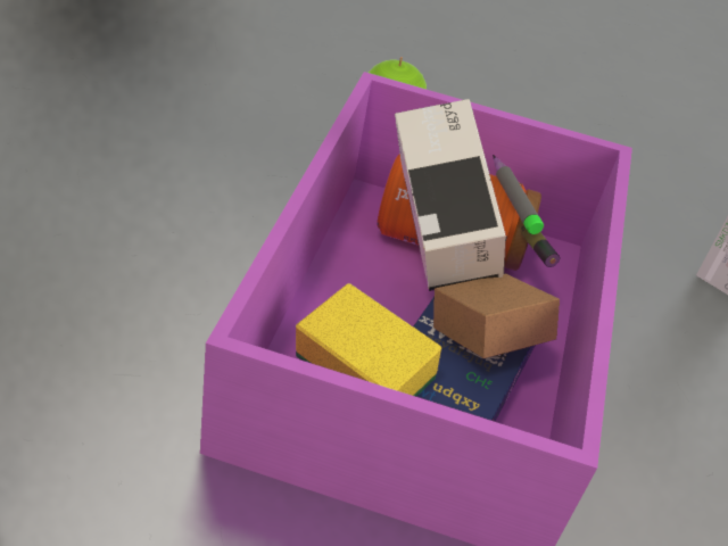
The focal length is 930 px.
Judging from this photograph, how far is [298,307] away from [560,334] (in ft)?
0.769

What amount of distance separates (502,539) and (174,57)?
0.686m

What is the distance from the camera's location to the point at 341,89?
107.7 cm

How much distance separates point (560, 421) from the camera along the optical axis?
2.329ft

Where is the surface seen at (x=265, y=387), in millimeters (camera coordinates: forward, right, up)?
(612, -65, -75)

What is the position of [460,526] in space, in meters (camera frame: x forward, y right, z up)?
(0.650, 0.067, -0.178)

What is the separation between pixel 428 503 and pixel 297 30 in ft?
2.326

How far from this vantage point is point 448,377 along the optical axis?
0.718 meters

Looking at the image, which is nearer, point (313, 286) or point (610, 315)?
point (610, 315)

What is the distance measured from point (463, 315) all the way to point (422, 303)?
4.90 inches

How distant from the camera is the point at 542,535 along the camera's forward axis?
631 mm

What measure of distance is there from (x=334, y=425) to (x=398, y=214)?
0.274m

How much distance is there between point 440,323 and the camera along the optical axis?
738mm

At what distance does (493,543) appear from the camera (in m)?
0.652

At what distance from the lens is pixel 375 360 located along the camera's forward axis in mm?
666

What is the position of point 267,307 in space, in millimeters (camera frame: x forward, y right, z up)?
(711, -74, -27)

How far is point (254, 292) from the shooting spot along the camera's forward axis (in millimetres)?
647

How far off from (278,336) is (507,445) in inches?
10.11

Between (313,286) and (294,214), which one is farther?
(313,286)

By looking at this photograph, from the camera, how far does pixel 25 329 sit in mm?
742
